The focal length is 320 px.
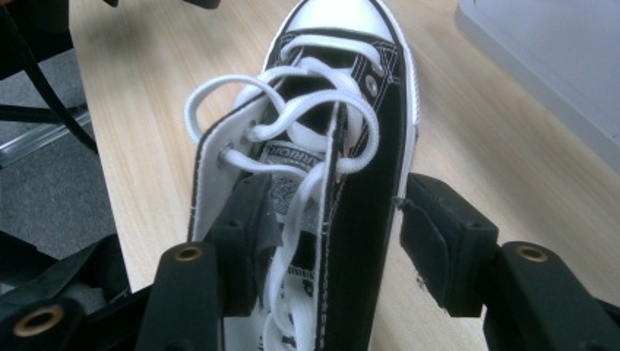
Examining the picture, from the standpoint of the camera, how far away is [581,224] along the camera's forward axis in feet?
0.491

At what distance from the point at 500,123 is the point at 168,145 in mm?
202

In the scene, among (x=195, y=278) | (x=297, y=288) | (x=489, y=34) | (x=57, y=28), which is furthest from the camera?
(x=57, y=28)

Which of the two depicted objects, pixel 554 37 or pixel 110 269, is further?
pixel 110 269

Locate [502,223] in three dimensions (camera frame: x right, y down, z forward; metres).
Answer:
(0.095, 0.024, 0.156)

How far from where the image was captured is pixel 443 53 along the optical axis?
0.691ft

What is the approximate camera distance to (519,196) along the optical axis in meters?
0.160

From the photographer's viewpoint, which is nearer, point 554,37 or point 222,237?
point 222,237

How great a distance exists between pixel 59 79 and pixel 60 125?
0.221 metres

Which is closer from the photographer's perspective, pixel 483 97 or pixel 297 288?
pixel 297 288

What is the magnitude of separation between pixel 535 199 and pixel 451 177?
41 mm

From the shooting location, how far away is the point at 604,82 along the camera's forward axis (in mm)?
170

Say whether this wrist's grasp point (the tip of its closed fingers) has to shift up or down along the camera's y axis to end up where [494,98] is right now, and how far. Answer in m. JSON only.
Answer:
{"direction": "up", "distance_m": 0.052}

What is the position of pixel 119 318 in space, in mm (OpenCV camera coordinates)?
(-37, 28, 62)

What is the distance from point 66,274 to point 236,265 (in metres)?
0.315

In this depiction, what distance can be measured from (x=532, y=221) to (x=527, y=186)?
0.019 metres

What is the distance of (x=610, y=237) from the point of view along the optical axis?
0.475 ft

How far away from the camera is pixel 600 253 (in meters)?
0.143

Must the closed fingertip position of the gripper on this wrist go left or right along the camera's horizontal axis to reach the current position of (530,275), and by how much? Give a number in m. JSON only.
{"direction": "right", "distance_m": 0.033}

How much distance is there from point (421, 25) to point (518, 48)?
0.066 meters

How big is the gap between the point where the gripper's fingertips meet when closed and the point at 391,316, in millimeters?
73

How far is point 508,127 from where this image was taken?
17.7 centimetres

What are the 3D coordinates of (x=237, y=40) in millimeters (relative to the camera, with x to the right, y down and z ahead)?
(-56, -105, 247)

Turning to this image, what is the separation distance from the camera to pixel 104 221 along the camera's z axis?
920 mm

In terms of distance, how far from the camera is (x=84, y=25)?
282 mm

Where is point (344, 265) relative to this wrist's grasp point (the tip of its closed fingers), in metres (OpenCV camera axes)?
(0.005, 0.030, 0.016)

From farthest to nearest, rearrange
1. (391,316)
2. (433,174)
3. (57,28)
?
(57,28)
(433,174)
(391,316)
